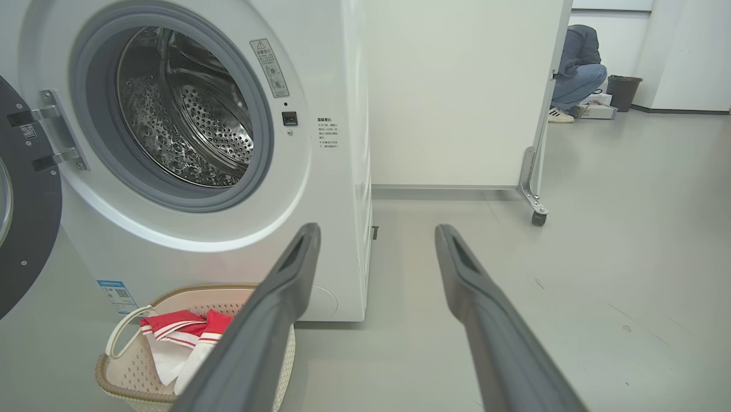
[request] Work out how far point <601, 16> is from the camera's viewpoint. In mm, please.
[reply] Around 2337 mm.
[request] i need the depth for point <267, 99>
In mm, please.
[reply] Looks like 382 mm.
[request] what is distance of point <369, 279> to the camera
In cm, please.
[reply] About 70.1 cm.
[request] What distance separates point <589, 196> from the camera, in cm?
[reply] Somewhere near 104.6 cm.
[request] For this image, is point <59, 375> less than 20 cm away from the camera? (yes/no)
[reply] no
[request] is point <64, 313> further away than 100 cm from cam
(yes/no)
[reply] no
